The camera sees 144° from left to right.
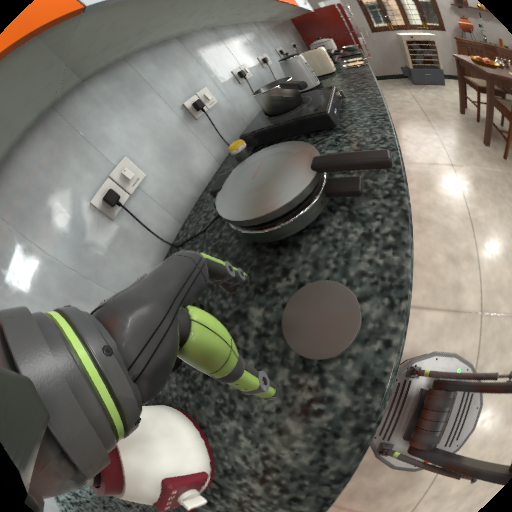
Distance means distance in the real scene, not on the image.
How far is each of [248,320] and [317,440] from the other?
0.712 ft

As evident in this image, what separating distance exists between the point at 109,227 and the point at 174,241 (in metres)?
0.212

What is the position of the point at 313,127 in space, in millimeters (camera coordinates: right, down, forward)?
(168, -376, 500)

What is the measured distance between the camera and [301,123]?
502 mm

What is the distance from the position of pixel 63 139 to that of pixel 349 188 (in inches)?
25.99

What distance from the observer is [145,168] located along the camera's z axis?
498 mm

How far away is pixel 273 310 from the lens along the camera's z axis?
1.025 ft

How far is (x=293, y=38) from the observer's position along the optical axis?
119.4cm

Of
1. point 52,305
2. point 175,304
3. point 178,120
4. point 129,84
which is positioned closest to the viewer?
point 175,304

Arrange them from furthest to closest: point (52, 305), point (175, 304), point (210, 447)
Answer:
point (52, 305) → point (210, 447) → point (175, 304)

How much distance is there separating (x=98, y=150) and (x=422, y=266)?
4.911 feet

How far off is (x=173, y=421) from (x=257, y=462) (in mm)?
146

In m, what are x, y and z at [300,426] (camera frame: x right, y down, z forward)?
(0.058, 0.222, 0.197)

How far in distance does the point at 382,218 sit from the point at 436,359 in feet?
2.282

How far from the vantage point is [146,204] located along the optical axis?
51.9 cm

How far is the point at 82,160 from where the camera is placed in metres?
0.345

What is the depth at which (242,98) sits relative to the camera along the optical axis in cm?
77.8

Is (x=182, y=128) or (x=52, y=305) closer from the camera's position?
(x=52, y=305)

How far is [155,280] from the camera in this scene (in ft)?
0.305

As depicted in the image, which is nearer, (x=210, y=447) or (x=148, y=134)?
(x=210, y=447)

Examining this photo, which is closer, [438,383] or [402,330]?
[402,330]

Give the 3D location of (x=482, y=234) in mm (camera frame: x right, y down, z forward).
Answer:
(1414, -134, 697)

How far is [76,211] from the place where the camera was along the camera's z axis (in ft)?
1.174
